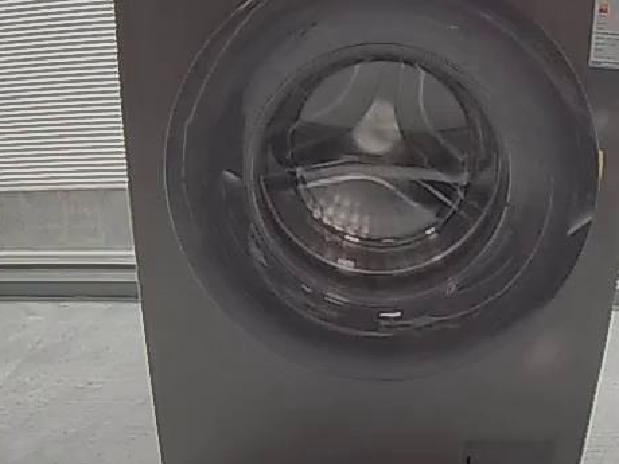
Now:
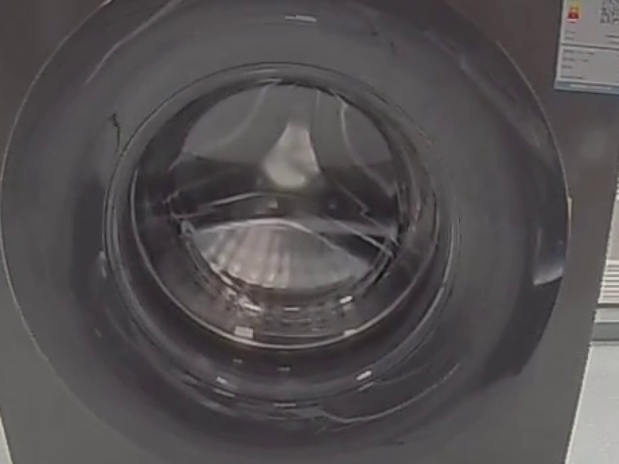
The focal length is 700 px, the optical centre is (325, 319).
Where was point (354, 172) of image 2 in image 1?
[427, 137]
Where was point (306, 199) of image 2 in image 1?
[390, 159]
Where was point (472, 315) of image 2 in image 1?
[525, 244]
